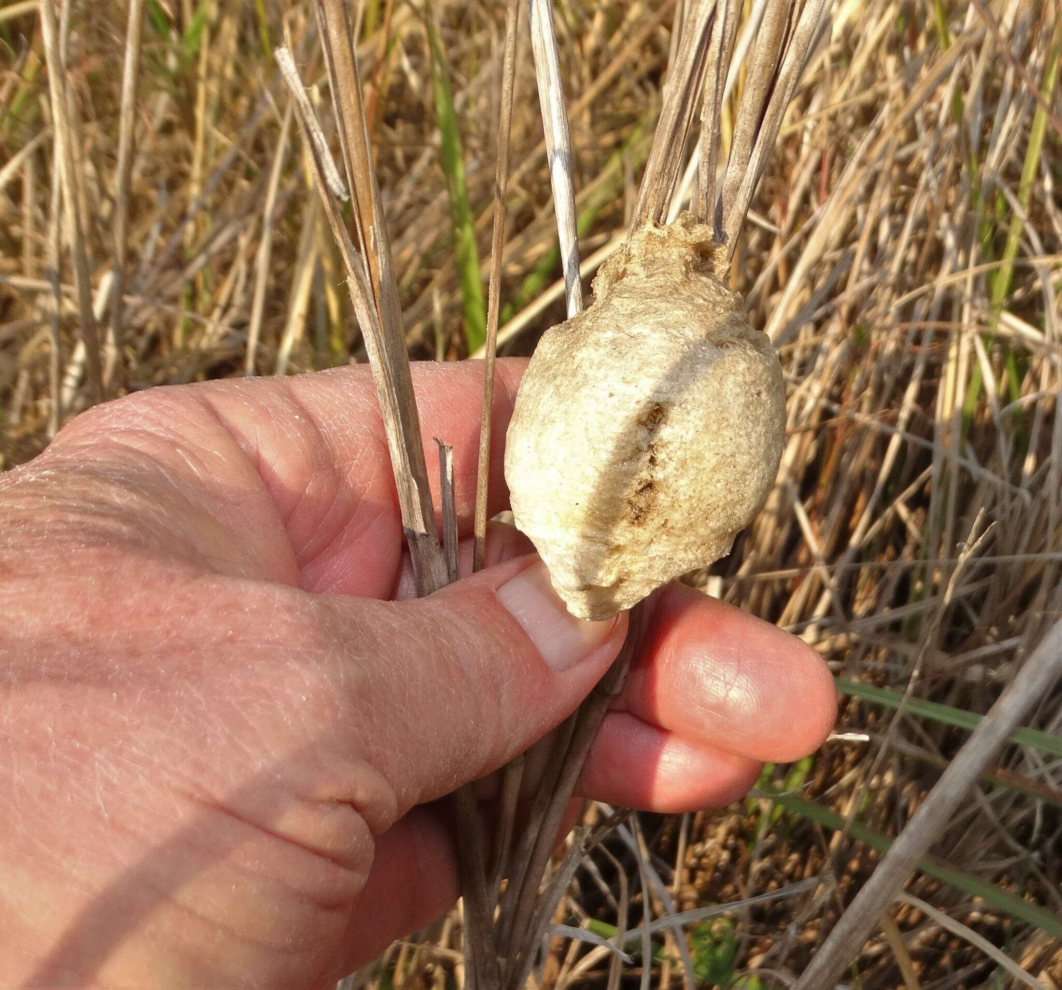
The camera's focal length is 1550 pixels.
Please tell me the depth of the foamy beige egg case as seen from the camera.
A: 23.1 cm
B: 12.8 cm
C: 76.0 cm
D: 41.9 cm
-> A
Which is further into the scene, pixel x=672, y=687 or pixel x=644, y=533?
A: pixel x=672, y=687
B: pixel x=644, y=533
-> A
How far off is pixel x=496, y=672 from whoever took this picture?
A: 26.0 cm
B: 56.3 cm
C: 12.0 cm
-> A
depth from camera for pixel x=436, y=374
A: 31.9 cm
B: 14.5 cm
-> A
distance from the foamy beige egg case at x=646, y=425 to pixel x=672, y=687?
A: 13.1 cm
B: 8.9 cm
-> B
